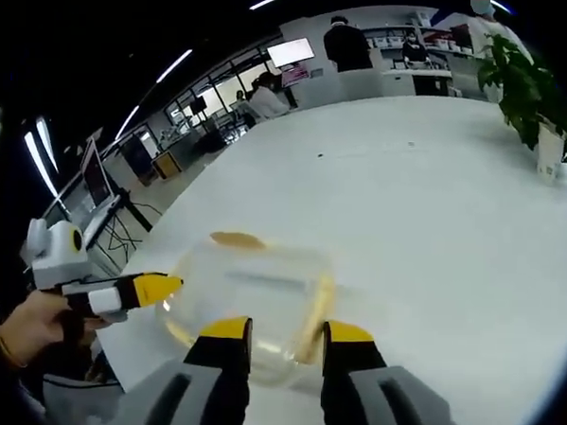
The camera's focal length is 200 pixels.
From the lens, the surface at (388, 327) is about 13.8 centimetres away.
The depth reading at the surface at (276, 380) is 13.3 centimetres.
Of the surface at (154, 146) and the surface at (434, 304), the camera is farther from the surface at (154, 146).
